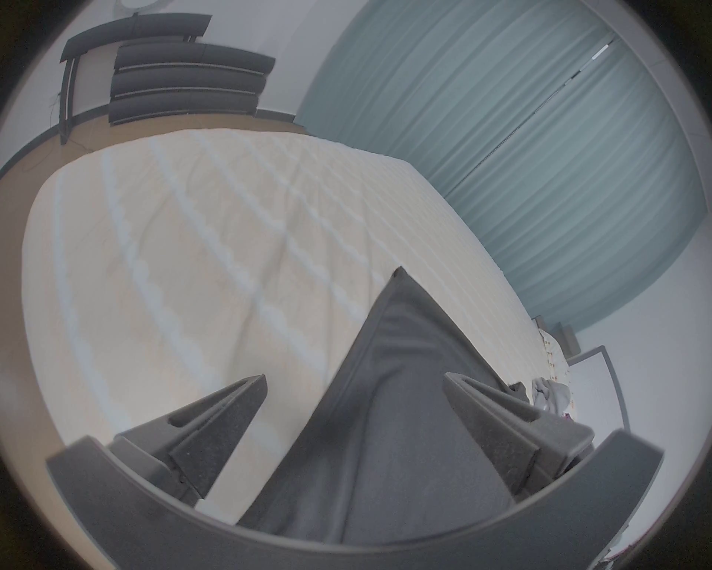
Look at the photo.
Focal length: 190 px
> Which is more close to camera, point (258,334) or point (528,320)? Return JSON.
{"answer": "point (258,334)"}
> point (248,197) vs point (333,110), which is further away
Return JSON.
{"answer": "point (333,110)"}
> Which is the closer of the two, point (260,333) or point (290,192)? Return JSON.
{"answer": "point (260,333)"}
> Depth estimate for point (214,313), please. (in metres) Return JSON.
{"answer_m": 0.136}
